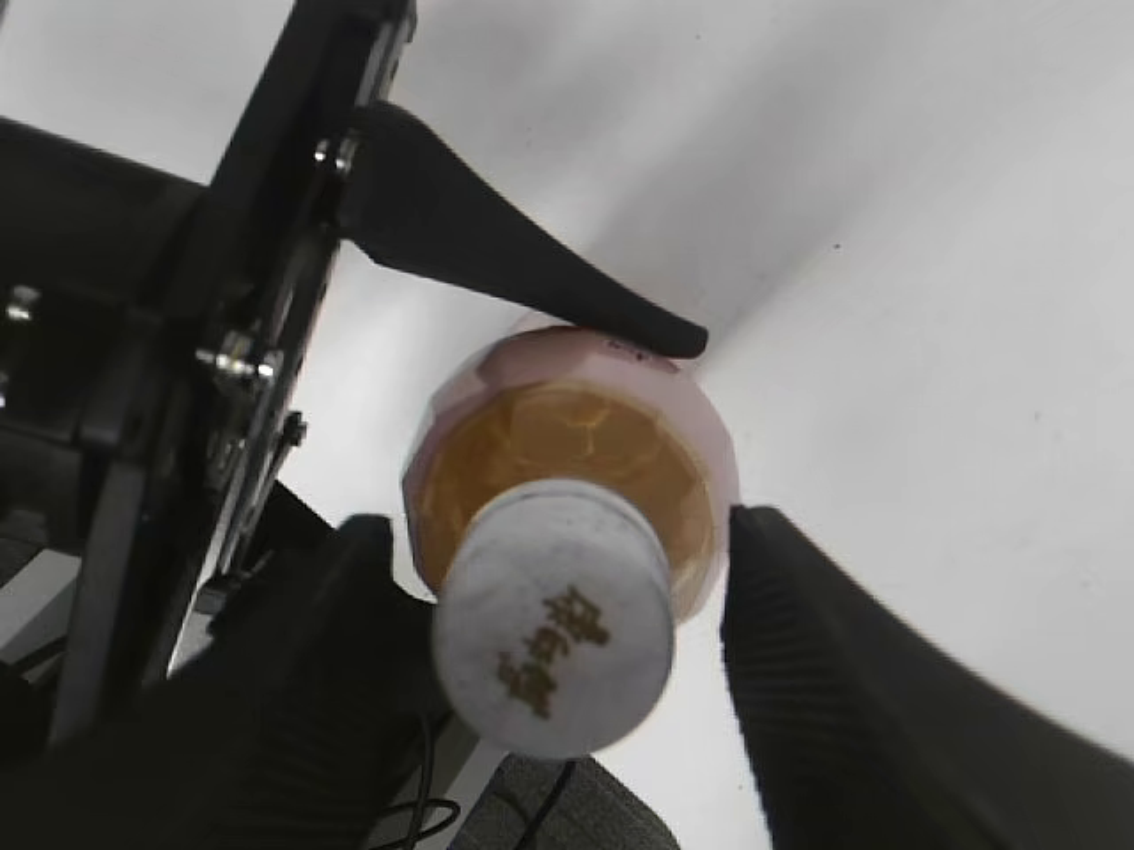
Tell me which is wider in reality: the white cap at (553, 620) or the bottle at (569, 486).

The bottle

Please state how far the bottle at (569, 486) has to travel left/right, up/down and forward/back, in directions relative to the camera, to get to the white cap at (553, 620).

2 mm left; 14 mm down; 14 mm back

